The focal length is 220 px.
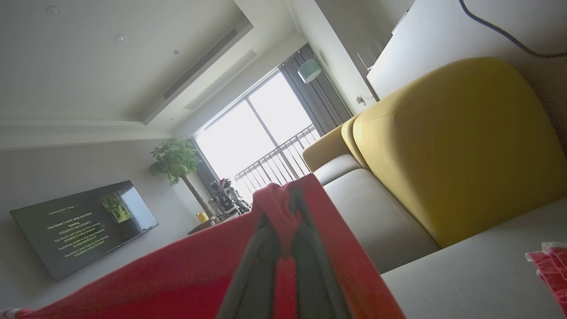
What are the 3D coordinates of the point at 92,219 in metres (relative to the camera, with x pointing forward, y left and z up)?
(2.303, 2.065, -0.450)

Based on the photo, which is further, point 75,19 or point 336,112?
point 336,112

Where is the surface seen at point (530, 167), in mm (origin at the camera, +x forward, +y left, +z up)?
(448, -533, 21)

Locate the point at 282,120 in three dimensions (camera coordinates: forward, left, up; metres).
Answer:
(4.068, 0.025, 1.054)

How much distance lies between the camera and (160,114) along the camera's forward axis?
3539mm

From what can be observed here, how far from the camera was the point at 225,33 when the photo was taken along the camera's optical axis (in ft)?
9.911

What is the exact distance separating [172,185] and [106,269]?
1658 mm

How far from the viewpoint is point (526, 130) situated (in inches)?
17.15

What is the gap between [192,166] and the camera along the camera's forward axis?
140.86 inches

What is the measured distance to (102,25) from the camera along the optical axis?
1972 millimetres

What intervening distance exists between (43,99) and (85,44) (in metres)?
0.821

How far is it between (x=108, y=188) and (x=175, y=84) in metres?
1.784

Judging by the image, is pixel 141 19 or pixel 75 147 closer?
pixel 141 19

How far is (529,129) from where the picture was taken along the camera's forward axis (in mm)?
434

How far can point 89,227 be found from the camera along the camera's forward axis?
2236mm

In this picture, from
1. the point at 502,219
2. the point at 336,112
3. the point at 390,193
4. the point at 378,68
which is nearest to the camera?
the point at 502,219

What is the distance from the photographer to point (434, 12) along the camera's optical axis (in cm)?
60.2

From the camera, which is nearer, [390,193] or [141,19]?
[390,193]

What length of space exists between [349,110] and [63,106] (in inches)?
152.09

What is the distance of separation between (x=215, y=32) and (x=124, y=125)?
1.981 meters

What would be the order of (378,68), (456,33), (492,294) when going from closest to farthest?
1. (492,294)
2. (456,33)
3. (378,68)

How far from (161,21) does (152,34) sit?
189 millimetres

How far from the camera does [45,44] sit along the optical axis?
1809mm
